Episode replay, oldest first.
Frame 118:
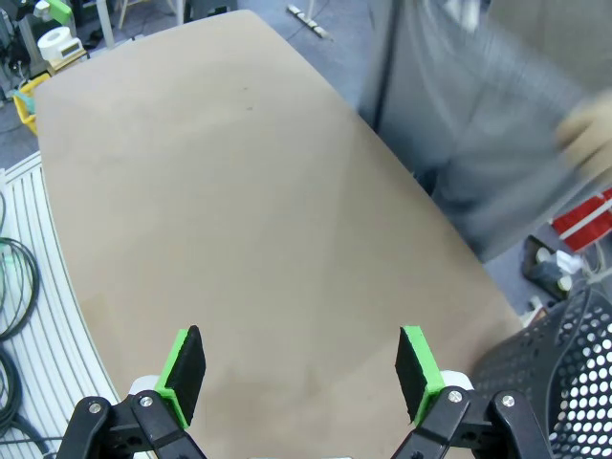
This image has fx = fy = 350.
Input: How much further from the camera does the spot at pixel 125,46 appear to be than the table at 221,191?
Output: 12.1 cm
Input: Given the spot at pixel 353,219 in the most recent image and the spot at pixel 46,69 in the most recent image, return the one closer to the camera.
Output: the spot at pixel 353,219 in the most recent image
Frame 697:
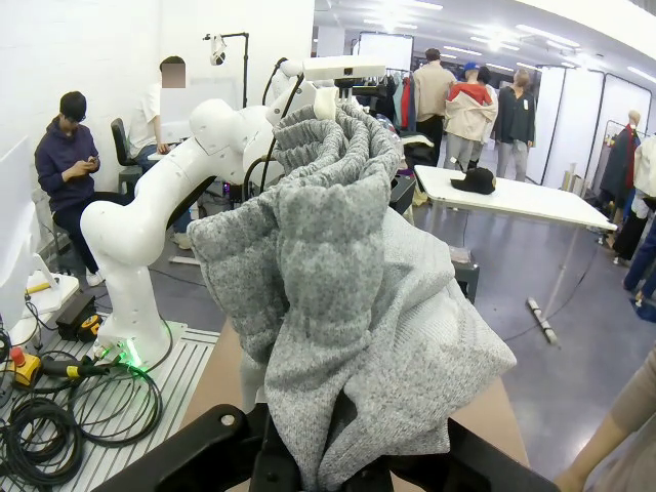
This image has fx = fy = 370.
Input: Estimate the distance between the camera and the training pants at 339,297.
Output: 11.2 cm
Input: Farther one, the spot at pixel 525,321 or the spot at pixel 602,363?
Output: the spot at pixel 525,321
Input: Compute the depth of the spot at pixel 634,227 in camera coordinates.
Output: 278.8 cm
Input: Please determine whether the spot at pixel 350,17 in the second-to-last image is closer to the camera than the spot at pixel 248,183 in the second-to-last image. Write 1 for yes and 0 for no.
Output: 0
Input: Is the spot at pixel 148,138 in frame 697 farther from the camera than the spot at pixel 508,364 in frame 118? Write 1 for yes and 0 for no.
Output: 1
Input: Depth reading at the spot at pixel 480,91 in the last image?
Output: 333.0 cm
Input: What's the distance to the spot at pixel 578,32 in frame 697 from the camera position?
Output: 318.4 cm
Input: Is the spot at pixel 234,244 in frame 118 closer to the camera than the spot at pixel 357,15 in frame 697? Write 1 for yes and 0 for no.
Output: 1
